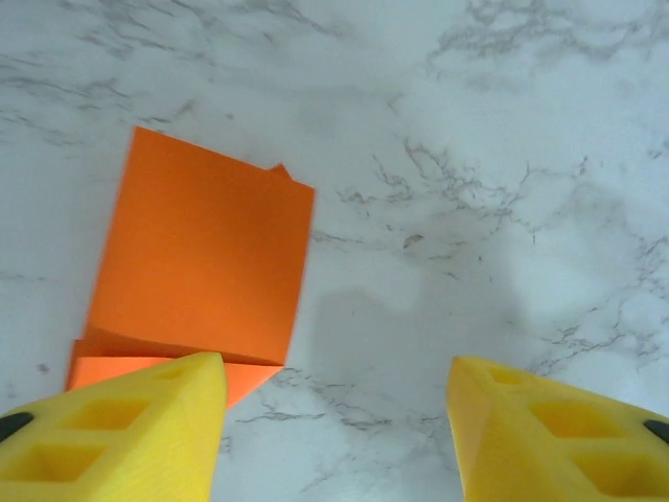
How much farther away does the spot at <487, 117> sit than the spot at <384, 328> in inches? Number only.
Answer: 1.5
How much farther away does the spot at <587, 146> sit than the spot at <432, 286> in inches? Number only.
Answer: 2.0
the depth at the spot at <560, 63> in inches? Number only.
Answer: 11.8
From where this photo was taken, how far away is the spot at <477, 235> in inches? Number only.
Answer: 10.3
